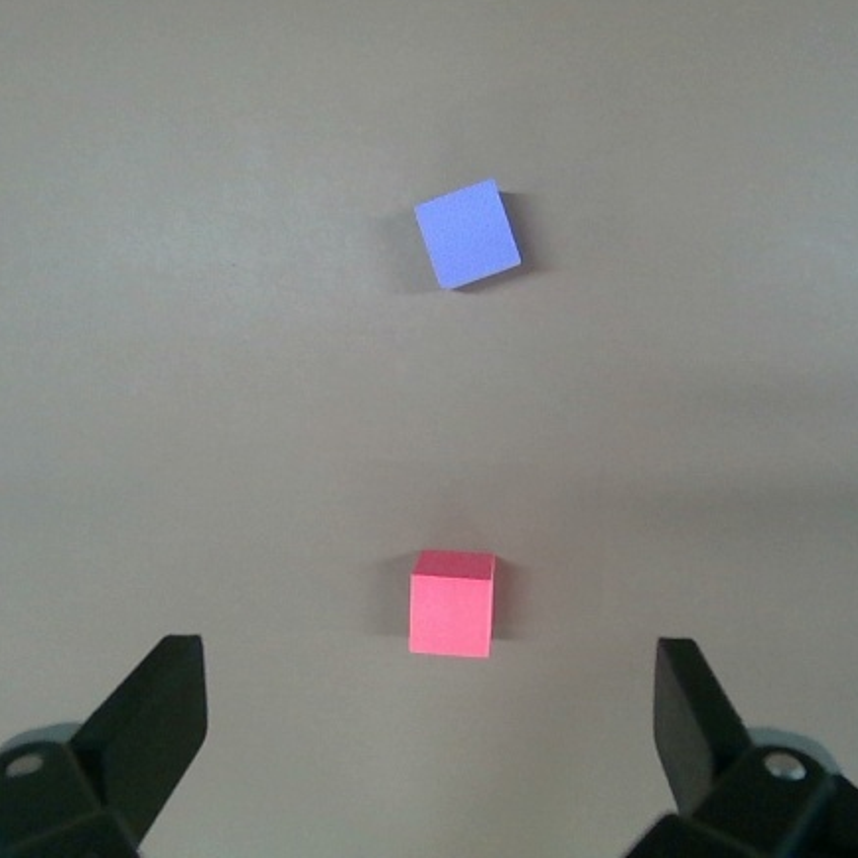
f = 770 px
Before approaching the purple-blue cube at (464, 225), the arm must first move 0.0cm right and 14.6cm up.
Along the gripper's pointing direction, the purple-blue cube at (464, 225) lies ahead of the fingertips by 38.8cm.
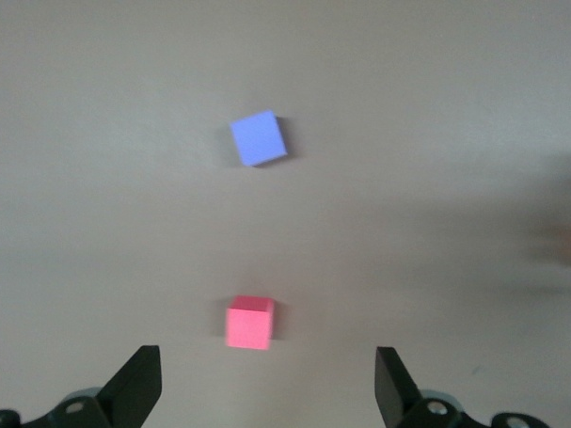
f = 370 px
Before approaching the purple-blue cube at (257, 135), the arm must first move 3.7cm left and 16.1cm up.
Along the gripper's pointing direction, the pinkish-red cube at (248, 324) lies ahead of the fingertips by 38.0cm.
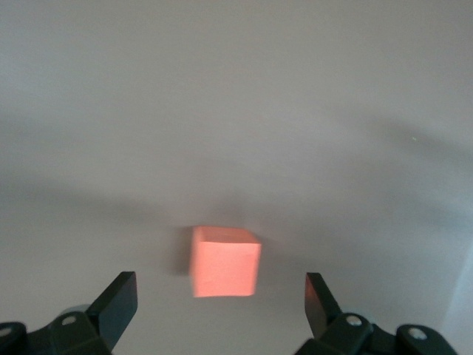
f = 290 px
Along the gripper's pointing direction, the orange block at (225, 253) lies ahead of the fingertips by 12.0cm.
